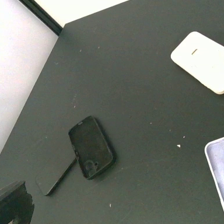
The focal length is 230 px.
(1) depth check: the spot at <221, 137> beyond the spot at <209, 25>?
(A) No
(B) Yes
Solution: (A) No
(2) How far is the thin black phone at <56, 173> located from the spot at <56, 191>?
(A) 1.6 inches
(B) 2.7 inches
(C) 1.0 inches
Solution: (A) 1.6 inches
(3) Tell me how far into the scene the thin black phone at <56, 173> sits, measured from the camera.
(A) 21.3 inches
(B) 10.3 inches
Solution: (A) 21.3 inches
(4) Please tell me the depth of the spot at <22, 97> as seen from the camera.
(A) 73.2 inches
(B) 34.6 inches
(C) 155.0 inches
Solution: (B) 34.6 inches
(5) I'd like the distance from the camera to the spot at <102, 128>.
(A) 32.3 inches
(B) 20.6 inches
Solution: (B) 20.6 inches
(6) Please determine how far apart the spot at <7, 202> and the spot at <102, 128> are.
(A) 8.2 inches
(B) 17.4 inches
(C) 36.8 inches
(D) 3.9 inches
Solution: (B) 17.4 inches
